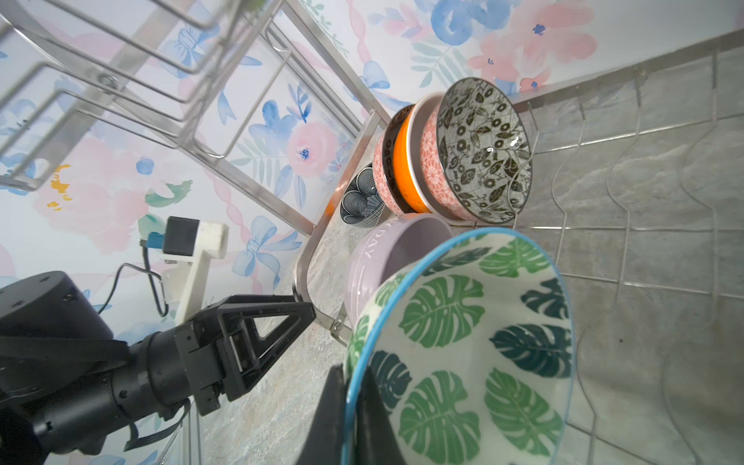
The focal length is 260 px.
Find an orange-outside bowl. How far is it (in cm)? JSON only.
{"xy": [401, 167], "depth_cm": 23.7}
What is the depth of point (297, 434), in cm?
34.8
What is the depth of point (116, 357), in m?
0.20
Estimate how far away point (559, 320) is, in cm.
12.2
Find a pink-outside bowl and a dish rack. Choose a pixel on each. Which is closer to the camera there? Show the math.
Pink-outside bowl: at (435, 179), depth: about 20.7 cm
Dish rack: at (636, 131), depth: about 23.9 cm
Comparison: 20.7 < 23.9
Closer to the camera: pink-outside bowl
